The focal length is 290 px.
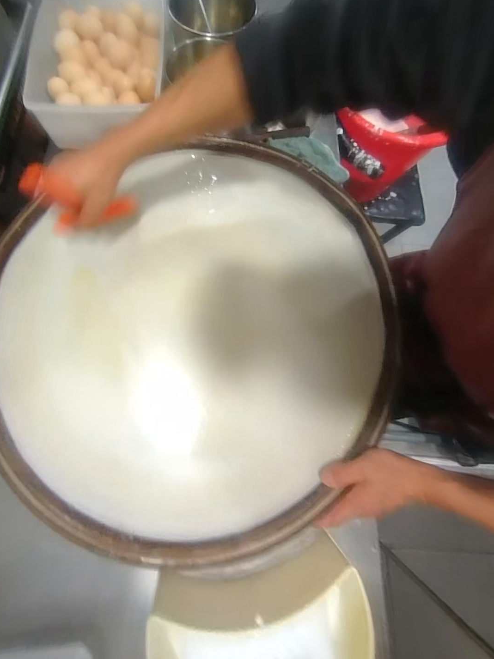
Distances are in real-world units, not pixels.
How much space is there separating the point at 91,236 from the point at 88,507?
369mm

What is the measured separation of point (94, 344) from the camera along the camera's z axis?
446 mm

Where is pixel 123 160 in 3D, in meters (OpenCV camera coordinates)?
(-0.151, -0.206, 0.308)

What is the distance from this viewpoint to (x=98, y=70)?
0.47 meters

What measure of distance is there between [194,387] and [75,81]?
0.60 m

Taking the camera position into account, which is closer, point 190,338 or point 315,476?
point 315,476

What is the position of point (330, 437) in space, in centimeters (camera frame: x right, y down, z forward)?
(11.3, 14.4, 46.0)

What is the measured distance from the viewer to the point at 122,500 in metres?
0.40

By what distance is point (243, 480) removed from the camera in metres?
0.43

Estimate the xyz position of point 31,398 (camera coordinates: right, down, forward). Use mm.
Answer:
(-309, 94, 403)

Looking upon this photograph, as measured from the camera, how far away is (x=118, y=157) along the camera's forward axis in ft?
0.99

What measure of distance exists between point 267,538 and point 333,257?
39.6 cm

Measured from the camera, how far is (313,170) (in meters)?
0.48

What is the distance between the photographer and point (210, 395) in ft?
1.56

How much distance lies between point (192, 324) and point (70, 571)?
37.7cm

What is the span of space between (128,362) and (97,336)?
0.07 m

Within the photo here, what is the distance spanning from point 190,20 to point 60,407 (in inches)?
31.93

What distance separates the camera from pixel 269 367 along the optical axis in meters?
0.49

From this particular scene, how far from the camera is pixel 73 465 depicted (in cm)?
40.3

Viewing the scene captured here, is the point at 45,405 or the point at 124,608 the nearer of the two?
the point at 45,405
